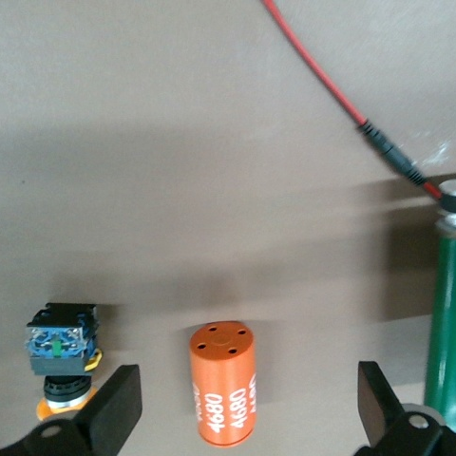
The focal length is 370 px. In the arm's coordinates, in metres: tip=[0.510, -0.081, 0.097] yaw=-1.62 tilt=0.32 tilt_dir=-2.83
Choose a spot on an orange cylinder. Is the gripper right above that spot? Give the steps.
Orange cylinder: at (221, 347)
Where the gripper would land: (242, 263)
Error right in the image ~ -0.017 m
Error up in the image ~ -0.048 m
Image right, in the arm's axes = (cos(yaw), sin(yaw)) = (cos(-1.62), sin(-1.62)) = (-0.049, -0.999)
Image up, in the arm's axes = (-sin(yaw), cos(yaw)) = (0.999, -0.049)
Move = error right * image right + error up * image up = -0.017 * (-0.049, -0.999) + (-0.048) * (0.999, -0.049) = (-0.047, 0.019) m
Target = tip + move = (0.510, -0.081) + (-0.047, 0.019) = (0.463, -0.062) m
Distance to move = sqrt((-0.047)**2 + 0.019**2) = 0.051 m
Lined up (within 0.02 m)? 0.051 >= 0.02, so no
